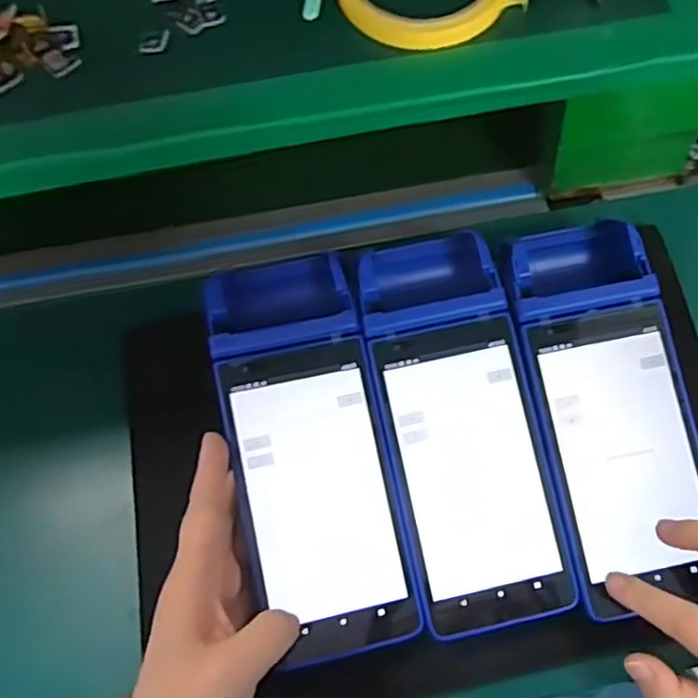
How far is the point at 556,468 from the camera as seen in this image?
0.319 meters

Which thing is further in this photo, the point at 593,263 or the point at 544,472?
the point at 593,263

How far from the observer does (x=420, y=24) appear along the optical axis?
1.231ft

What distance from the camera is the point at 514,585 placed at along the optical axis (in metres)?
0.308

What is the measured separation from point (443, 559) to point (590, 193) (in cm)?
26.9

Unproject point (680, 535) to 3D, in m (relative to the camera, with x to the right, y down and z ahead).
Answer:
(0.155, 0.086, 0.268)

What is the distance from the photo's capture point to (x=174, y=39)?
394 millimetres

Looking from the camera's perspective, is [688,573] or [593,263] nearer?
[688,573]

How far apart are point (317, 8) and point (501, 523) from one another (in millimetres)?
293

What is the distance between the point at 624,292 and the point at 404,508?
0.550ft

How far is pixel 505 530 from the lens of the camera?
1.045 ft

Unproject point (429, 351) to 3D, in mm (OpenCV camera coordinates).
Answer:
(48, 3, 350)

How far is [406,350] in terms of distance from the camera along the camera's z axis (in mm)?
350

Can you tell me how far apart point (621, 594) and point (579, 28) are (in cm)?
30.0

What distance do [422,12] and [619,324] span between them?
0.657 feet

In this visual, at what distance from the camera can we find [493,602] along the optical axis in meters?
0.308

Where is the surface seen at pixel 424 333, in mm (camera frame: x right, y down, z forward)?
(45, -6, 351)

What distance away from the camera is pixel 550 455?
0.321 meters

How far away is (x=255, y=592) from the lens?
0.320 meters
